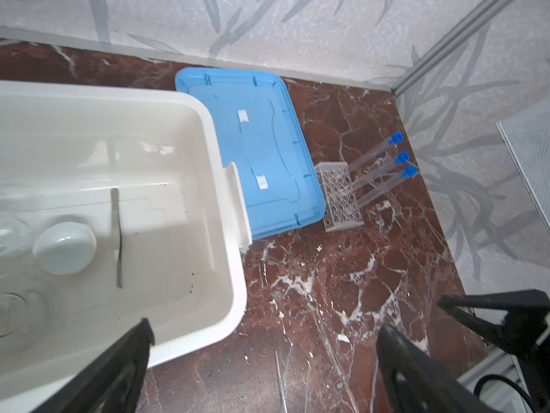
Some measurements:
depth reading for the spot at pixel (415, 196): 64.8 cm
the spot at pixel (51, 27) z distance from camera: 37.7 cm
depth of the dish at (63, 245): 28.8 cm
the tub at (206, 117) observed depth: 25.3 cm
